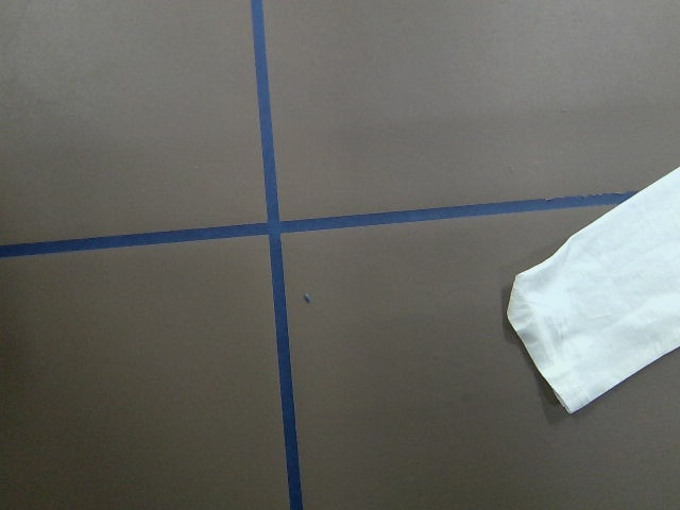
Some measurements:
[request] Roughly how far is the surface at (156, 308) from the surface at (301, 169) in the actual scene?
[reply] approx 16.5 centimeters
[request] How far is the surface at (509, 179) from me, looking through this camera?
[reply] Roughly 42.1 centimeters from the viewpoint.
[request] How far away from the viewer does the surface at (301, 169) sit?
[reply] Close to 41.6 centimeters.
